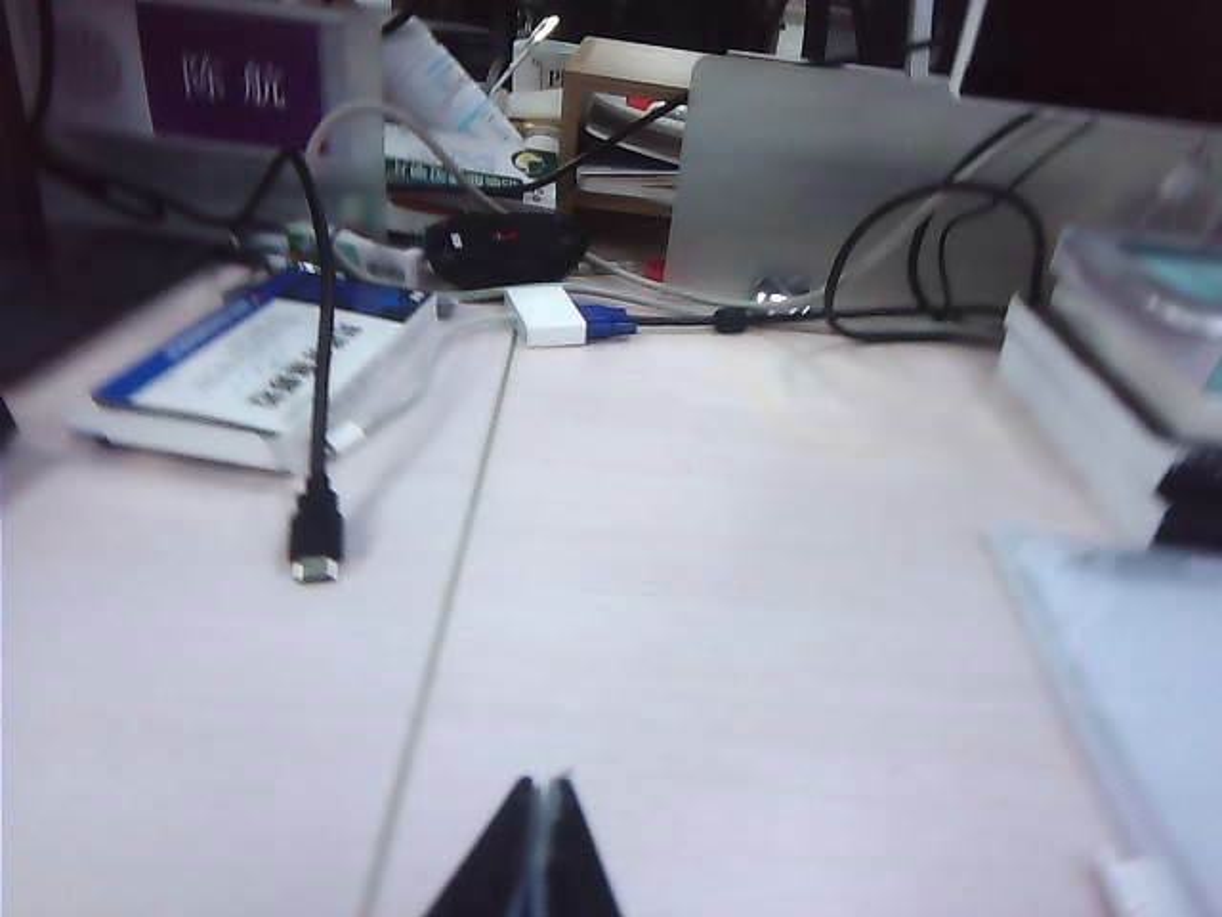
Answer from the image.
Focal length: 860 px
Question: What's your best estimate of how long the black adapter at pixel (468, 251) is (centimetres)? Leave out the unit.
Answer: 11.1

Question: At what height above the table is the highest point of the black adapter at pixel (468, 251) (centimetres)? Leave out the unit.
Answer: 4.3

